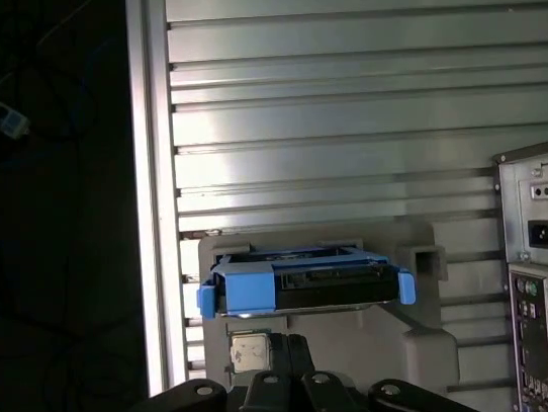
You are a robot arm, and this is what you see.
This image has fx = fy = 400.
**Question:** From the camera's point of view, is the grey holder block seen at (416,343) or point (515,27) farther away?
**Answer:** point (515,27)

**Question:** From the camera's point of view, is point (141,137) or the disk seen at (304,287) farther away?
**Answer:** point (141,137)

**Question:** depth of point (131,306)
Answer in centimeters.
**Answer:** 117.7 centimeters

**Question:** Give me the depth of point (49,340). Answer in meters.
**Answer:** 1.164 meters

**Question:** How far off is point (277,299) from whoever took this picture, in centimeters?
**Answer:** 21.7 centimeters

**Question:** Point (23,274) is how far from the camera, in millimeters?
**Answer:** 1160 millimeters

